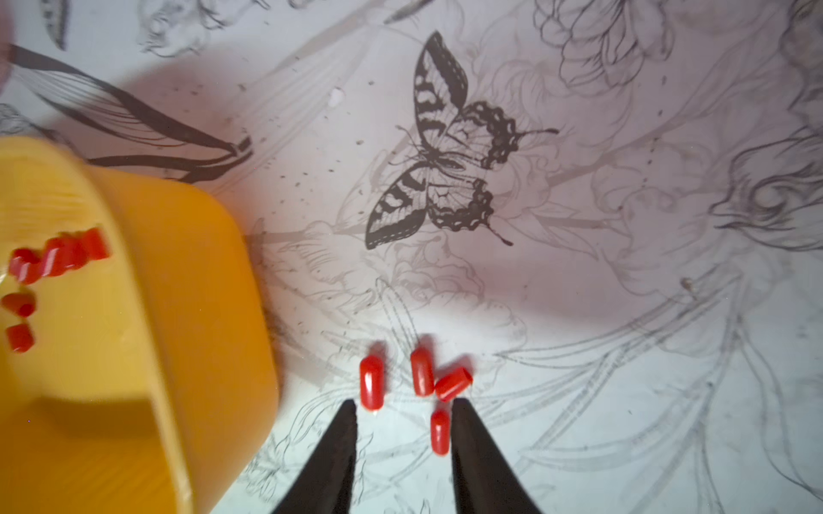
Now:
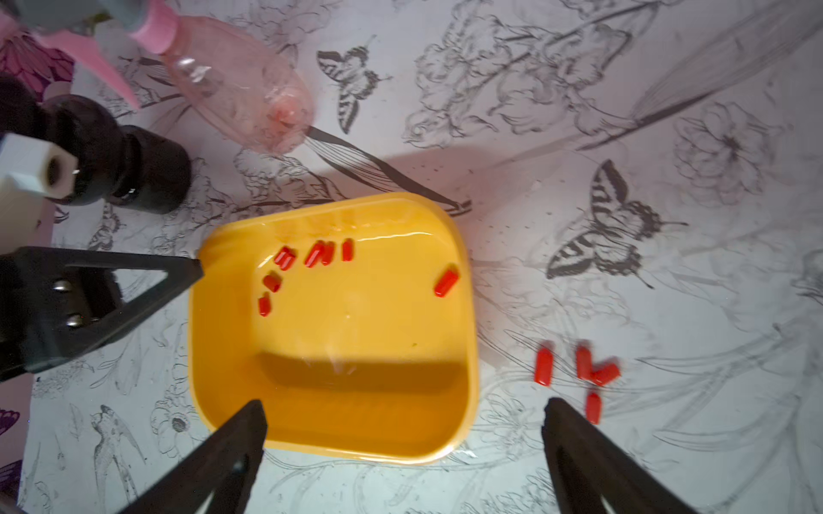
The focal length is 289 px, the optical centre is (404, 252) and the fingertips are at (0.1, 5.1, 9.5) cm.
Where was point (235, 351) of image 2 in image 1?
out of view
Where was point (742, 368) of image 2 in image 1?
[636, 351]
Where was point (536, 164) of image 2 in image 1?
[331, 58]
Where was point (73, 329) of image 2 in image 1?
out of view
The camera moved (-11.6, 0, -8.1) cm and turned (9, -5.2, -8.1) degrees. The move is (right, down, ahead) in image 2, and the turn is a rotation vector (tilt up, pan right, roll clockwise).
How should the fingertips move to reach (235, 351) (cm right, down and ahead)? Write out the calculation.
In image 1: out of view, so can't triangulate
Depth ≈ 28.9 cm
Right of the camera ≈ -16.9 cm
Down from the camera ≈ 9.3 cm
Offset = (right, down, depth) − fingertips = (-16.9, 9.3, 28.9) − (0.1, 5.1, 9.5) = (-17.0, 4.2, 19.4) cm
Between the fingers? no
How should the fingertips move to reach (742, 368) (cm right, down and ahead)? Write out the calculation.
In image 1: (636, 351)
Lens distortion: small
Without the rotation = (636, 351) rotated by (-9, 5.2, 8.1) degrees = (682, 457)
Parallax in y = 457 − 368 = 89 px
Pixels from centre = 457 − 252 = 205 px
Depth = (focal length × move down − pixels from centre × move ahead) / parallax = (289 × 0 − 205 × (-8.1)) / 89 = (0 − (-1660.5)) / 89 = 1660.5 / 89 = 18.7 cm
Right of the camera ≈ 21.9 cm
Down from the camera ≈ 7.1 cm
Offset = (right, down, depth) − fingertips = (21.9, 7.1, 18.7) − (0.1, 5.1, 9.5) = (21.8, 2.0, 9.2) cm
Between the fingers? no
